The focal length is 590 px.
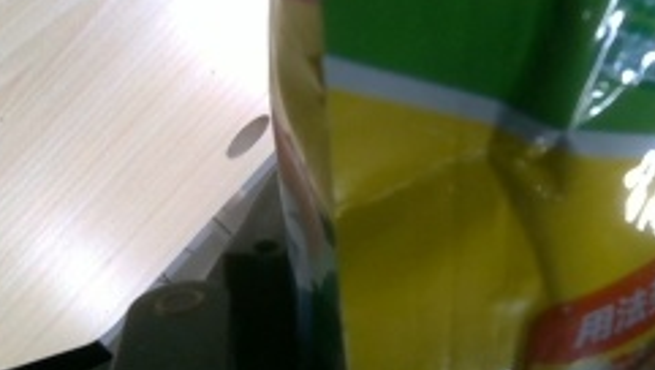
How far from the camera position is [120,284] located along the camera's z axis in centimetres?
58.3

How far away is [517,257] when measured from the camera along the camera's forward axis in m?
0.061

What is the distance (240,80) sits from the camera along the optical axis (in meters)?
0.439

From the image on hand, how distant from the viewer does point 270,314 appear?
0.076m

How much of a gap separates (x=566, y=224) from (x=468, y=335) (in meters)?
0.016

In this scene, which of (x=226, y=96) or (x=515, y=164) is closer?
(x=515, y=164)

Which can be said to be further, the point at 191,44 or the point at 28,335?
the point at 28,335

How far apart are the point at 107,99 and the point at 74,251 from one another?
163mm

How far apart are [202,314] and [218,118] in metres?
0.402

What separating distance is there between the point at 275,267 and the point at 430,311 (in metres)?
0.023

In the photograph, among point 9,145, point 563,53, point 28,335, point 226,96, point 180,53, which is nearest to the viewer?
point 563,53

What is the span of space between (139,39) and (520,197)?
28.8 cm

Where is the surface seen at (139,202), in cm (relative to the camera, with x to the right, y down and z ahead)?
(-14.1, 1.3, 47.4)

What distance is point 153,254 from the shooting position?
23.28 inches

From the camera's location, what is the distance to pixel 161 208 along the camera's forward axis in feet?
1.682

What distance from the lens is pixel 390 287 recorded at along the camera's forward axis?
6.1 cm

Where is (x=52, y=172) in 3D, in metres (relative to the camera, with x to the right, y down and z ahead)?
(-0.150, -0.007, 0.349)

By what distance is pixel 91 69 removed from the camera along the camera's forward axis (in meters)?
0.303

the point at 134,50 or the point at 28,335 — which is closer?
the point at 134,50

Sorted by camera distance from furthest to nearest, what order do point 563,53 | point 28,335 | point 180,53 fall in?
point 28,335 > point 180,53 > point 563,53

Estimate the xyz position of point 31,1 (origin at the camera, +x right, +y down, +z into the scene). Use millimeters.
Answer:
(-114, -72, 242)

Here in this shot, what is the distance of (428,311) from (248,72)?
0.394m

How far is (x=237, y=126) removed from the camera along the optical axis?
1.647 ft
